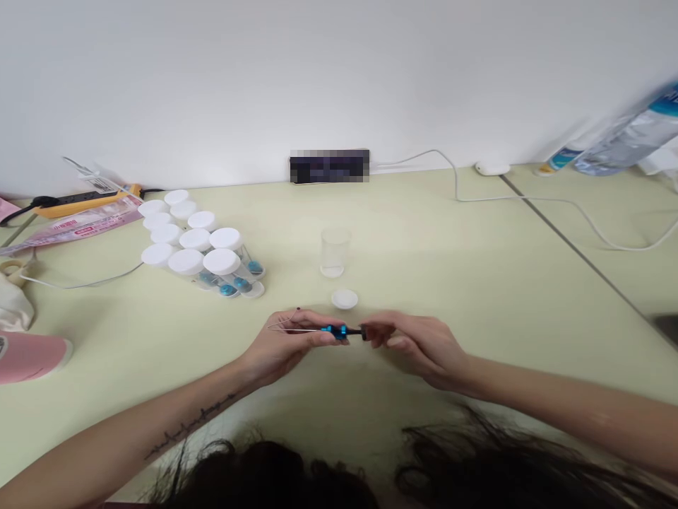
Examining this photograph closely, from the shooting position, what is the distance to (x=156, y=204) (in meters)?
0.243

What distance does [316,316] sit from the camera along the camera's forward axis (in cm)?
24.6

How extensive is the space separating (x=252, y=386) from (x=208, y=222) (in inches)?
9.63

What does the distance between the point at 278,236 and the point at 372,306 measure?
21.2 cm

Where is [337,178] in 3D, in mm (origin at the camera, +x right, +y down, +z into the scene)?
(-7, -199, 442)

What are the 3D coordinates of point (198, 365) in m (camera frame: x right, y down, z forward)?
(-0.182, 0.194, 0.264)

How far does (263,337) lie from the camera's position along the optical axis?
0.792 feet

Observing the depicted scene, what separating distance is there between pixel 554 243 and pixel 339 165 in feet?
1.262

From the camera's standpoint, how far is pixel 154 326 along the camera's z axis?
275mm

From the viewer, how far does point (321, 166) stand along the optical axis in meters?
0.431

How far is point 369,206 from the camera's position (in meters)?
0.434

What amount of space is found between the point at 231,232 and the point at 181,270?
71 mm

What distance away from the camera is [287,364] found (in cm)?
24.0

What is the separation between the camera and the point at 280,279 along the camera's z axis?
0.338 metres

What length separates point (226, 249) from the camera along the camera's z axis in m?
0.210

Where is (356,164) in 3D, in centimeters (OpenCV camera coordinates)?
(3.0, -23.7, 44.9)
